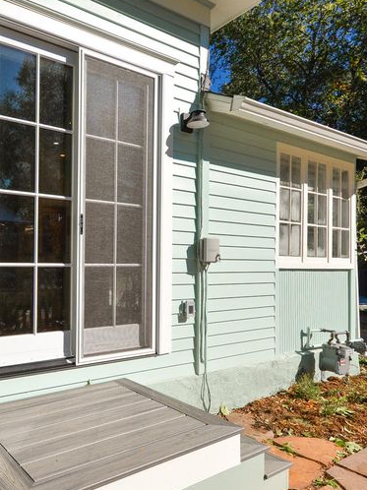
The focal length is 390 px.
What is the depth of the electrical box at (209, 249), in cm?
318.9
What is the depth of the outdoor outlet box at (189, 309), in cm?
319.3
